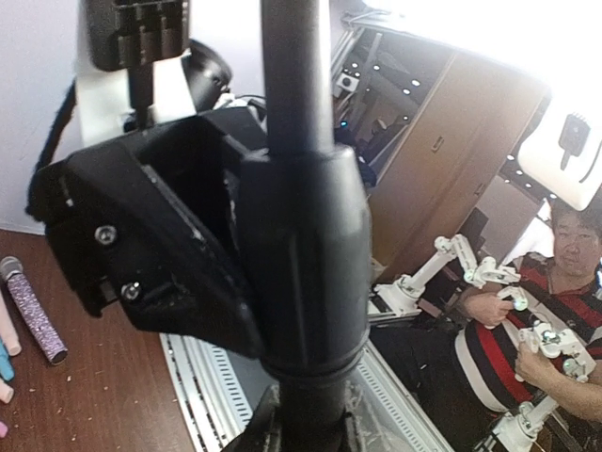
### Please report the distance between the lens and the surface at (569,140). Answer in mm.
277 millimeters.

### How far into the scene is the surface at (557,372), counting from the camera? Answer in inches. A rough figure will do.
25 inches.

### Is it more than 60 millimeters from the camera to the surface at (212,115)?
Yes.

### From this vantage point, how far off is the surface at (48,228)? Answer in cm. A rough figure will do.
9 centimeters.

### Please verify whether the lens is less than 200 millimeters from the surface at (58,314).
No.

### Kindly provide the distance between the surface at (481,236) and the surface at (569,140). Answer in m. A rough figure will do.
3.12 meters.

